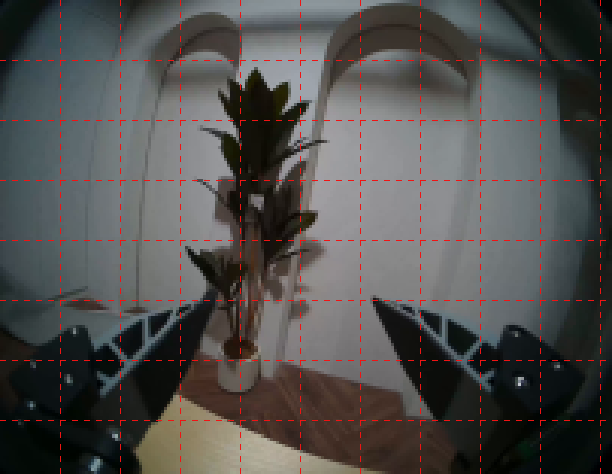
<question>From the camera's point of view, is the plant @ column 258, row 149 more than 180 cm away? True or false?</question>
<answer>false</answer>
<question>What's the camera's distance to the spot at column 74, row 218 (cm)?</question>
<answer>I'd estimate 149 cm.</answer>
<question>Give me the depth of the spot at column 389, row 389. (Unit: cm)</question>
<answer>It's 132 cm away.</answer>
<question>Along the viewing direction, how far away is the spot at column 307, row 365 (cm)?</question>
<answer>It's roughly 146 cm from the lens.</answer>
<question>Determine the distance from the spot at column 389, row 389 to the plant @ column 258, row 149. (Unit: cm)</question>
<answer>Just about 155 cm.</answer>
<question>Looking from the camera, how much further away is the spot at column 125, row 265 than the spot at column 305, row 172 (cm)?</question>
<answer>The spot at column 125, row 265 is 46 cm farther back.</answer>
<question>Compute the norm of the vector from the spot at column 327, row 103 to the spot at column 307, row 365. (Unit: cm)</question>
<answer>About 163 cm.</answer>
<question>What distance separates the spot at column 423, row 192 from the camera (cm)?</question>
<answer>It's about 121 cm away.</answer>
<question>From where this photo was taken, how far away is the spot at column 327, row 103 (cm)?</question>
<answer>130 cm from the camera.</answer>
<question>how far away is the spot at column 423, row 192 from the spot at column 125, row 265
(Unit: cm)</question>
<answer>Around 209 cm.</answer>
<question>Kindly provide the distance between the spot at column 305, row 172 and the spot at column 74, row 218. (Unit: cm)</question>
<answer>I'd say 179 cm.</answer>
